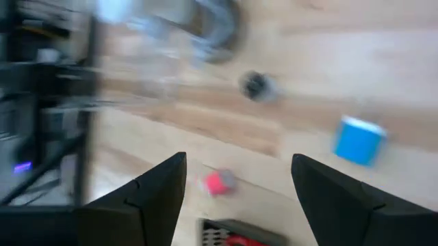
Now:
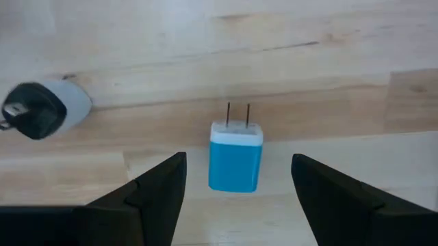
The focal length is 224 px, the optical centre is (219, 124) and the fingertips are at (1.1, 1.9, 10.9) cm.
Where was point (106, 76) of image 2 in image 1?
[292, 79]
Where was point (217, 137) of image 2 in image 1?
[347, 117]
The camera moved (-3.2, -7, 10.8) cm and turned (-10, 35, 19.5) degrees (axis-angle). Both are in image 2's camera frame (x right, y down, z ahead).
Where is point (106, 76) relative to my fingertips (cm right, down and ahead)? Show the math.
In image 1: (292, 79)
Lens distortion: small
Without the rotation = (292, 79) rotated by (10, -35, -19.5) degrees = (125, 36)
Disparity in y = 36 - 76 = -40 px
Pixels from centre = 36 - 124 = -88 px
Depth = (focal length * move down - pixels from centre * move ahead) / disparity = (224 * (-7) - (-88) * 10.8) / (-40) = (-1568 - (-950.4)) / (-40) = -617.6 / (-40) = 15.4 cm
Right of the camera = (x - centre x) * depth / focal length = (106 - 219) * 15.4 / 224 = -7.8 cm
Down from the camera = (y - centre y) * depth / focal length = (76 - 124) * 15.4 / 224 = -3.3 cm
Offset = (right, down, depth) - fingertips = (-7.8, -3.3, 15.4) - (1.1, 1.9, 10.9) = (-8.9, -5.2, 4.5) cm
Between the fingers? no
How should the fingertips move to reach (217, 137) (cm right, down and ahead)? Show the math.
In image 1: (347, 117)
Lens distortion: small
Without the rotation = (347, 117) rotated by (10, -35, -19.5) degrees = (187, 64)
Disparity in y = 64 - 137 = -73 px
Pixels from centre = 64 - 124 = -60 px
Depth = (focal length * move down - pixels from centre * move ahead) / disparity = (224 * (-7) - (-60) * 10.8) / (-73) = (-1568 - (-648)) / (-73) = -920 / (-73) = 12.6 cm
Right of the camera = (x - centre x) * depth / focal length = (217 - 219) * 12.6 / 224 = -0.1 cm
Down from the camera = (y - centre y) * depth / focal length = (137 - 124) * 12.6 / 224 = 0.7 cm
Offset = (right, down, depth) - fingertips = (-0.1, 0.7, 12.6) - (1.1, 1.9, 10.9) = (-1.2, -1.2, 1.7) cm
Between the fingers? no
